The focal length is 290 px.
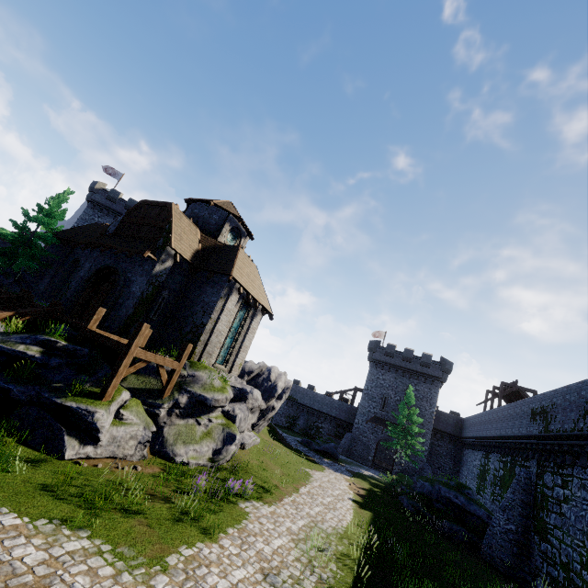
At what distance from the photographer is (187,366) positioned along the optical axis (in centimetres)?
1587

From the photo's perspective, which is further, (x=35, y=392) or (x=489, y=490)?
(x=489, y=490)

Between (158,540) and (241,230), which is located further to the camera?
(241,230)

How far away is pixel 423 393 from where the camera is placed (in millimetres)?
41500

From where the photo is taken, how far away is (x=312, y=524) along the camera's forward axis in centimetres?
1257

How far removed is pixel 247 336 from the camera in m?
22.2

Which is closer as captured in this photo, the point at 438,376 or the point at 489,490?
the point at 489,490

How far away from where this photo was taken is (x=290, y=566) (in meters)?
8.84

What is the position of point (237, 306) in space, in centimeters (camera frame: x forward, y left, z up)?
(2062, 396, -87)

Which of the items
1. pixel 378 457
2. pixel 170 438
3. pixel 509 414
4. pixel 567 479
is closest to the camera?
pixel 170 438

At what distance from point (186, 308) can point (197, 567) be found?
1414cm

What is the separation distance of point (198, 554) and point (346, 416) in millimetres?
41960

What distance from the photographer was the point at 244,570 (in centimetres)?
778

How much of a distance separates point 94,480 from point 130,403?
366cm

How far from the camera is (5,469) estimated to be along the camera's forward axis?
7.70m

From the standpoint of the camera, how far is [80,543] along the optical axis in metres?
6.41

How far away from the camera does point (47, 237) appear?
23844mm

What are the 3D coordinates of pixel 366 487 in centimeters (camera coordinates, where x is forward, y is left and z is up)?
(2527, -620, -1662)

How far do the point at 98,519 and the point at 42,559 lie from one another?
6.14 ft

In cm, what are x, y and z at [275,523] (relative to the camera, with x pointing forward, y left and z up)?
(1118, 72, -872)

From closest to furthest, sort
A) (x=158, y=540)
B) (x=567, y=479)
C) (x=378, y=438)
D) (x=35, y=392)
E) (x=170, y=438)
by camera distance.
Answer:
(x=158, y=540), (x=35, y=392), (x=170, y=438), (x=567, y=479), (x=378, y=438)

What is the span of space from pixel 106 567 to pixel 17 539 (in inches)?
71.3

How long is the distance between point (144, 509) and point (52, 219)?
25180mm
